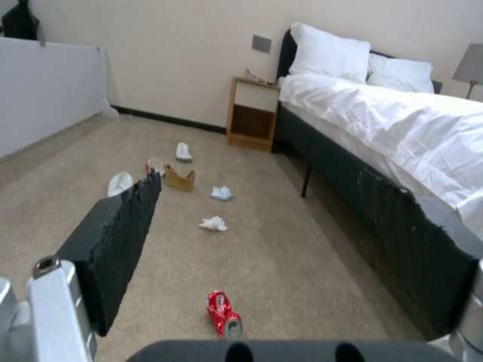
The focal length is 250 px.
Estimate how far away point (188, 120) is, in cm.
238.4
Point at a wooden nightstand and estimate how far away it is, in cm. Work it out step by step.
Position in the image: (253, 101)
Opposite edges: (229, 111), (276, 117)
Apparent size = sqrt((276 - 229)^2 + (117 - 111)^2) = 47 px
Real size: about 41.7 cm
Depth = focal length * real size / apparent size = 250 * 41.7 / 47 = 221.8 cm
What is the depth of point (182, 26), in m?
2.178
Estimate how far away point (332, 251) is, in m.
1.114
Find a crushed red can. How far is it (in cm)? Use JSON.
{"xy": [227, 321], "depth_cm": 62.0}
